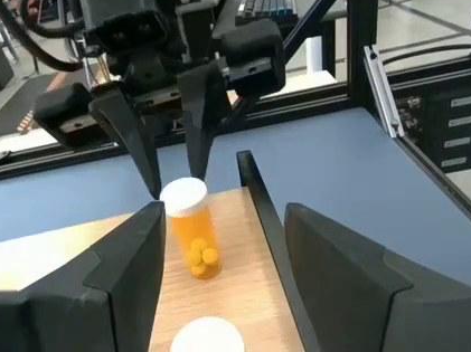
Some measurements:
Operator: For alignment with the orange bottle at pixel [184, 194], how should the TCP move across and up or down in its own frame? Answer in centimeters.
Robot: 1.6 centimeters to the left / 3.9 centimeters down
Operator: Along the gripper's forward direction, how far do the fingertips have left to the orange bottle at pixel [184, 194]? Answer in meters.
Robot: 0.093 meters
